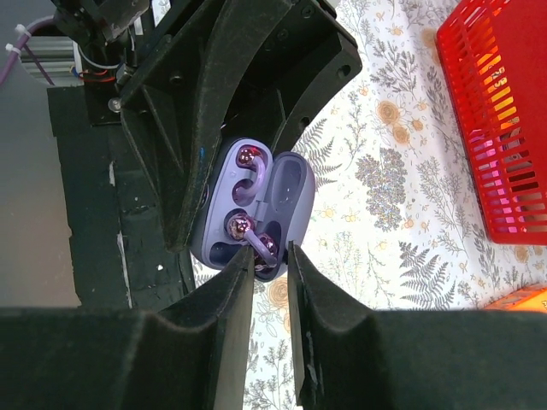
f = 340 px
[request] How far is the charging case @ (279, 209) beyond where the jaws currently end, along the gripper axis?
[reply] 1.9 cm
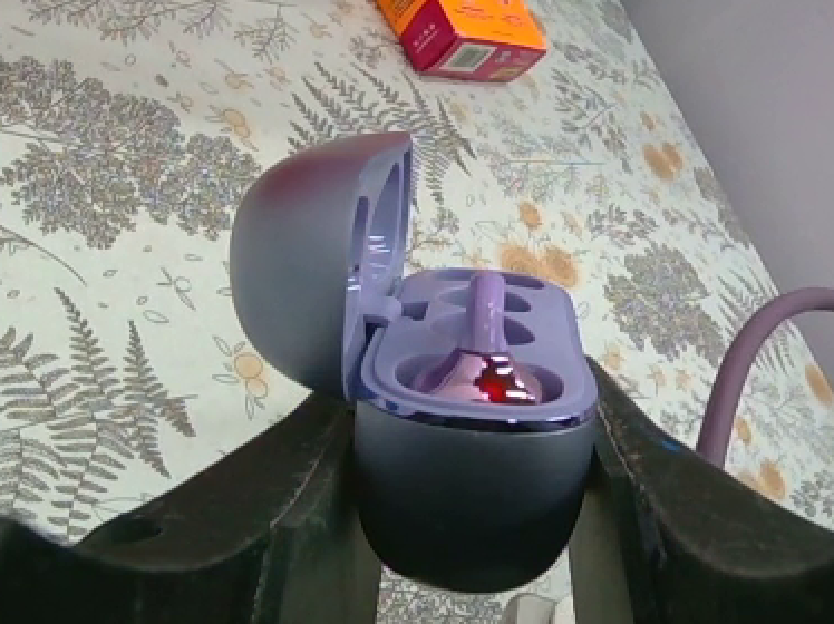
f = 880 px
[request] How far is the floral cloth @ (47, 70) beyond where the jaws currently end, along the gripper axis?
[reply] 20.7 cm
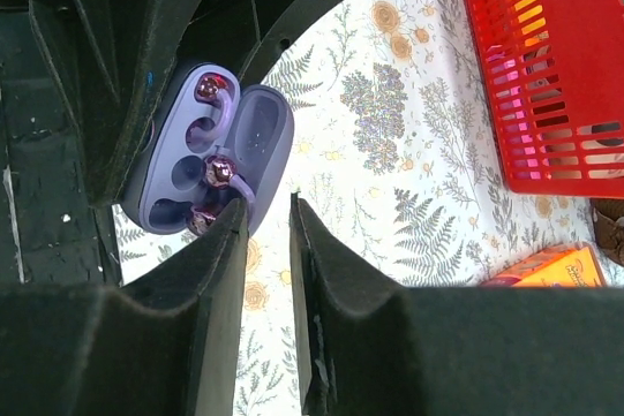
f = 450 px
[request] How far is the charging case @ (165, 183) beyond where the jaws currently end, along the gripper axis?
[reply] 0.8 cm
